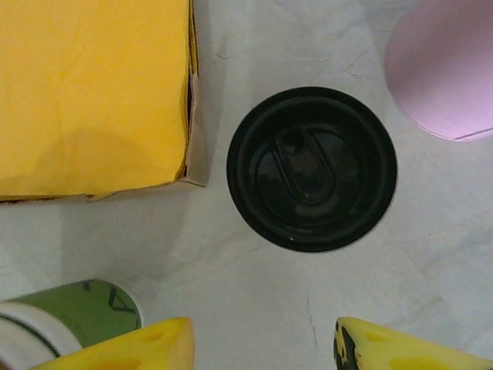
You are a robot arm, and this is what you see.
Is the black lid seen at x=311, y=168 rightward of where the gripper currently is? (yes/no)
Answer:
yes
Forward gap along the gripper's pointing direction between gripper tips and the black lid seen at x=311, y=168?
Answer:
approximately 12.8 cm
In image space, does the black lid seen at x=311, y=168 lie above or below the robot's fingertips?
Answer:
above
